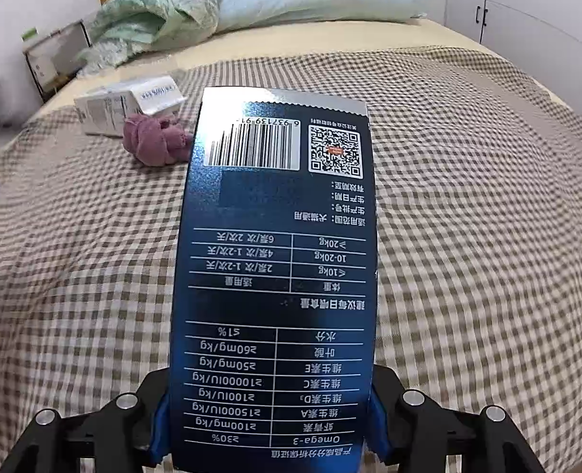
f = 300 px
**The dark blue box near x=277, y=280 from the checked blanket near x=488, y=237, distance, in m? Roughly is fine.**
approximately 0.22 m

**Please compare the checked blanket near x=488, y=237 and the dark blue box near x=277, y=280 and say which is nearer to the camera.**
the dark blue box

**Between the spot at x=221, y=426 and the spot at x=193, y=78, how much farther out is the latter, in m? Roughly is fine.**
approximately 0.44 m

